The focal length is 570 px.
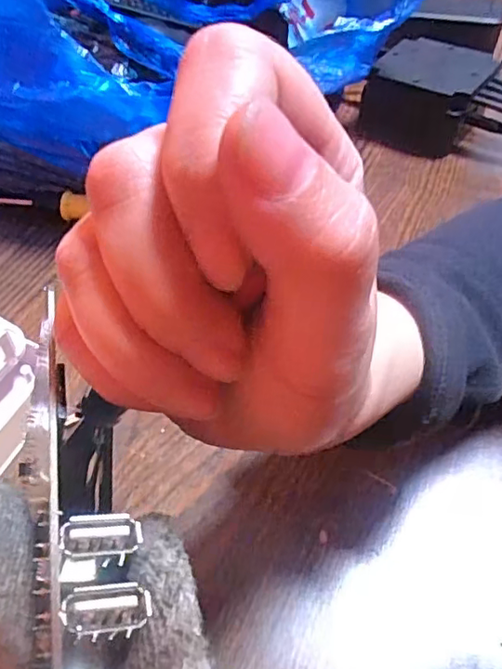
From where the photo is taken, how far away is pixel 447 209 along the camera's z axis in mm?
403

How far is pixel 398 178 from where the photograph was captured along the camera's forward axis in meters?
0.42

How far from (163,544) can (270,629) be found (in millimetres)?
148

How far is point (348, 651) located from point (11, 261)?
0.29 meters

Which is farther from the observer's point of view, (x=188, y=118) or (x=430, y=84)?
(x=430, y=84)

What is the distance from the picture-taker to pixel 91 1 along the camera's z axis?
334 mm

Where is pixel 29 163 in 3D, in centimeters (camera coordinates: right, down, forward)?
(-15.6, -12.1, 37.7)

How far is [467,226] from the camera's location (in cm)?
25.5

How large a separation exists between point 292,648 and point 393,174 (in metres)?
0.32

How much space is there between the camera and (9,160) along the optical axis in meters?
0.38

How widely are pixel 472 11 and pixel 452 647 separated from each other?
467 mm

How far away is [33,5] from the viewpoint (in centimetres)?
29.9

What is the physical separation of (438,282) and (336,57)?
23.4cm

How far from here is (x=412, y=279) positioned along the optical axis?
0.19 metres

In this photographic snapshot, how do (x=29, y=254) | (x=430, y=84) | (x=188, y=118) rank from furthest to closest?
(x=430, y=84), (x=29, y=254), (x=188, y=118)

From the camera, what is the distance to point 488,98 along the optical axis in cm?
41.6

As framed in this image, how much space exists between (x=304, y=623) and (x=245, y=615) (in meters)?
0.02

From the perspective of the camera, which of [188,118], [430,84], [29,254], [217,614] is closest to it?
[188,118]

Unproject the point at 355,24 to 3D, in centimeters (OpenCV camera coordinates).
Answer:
(6.3, -19.3, 35.3)

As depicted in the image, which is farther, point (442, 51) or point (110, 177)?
point (442, 51)

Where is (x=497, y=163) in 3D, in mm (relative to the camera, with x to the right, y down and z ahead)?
(177, -127, 436)

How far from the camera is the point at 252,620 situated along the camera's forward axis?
240 mm

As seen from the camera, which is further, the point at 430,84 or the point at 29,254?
the point at 430,84
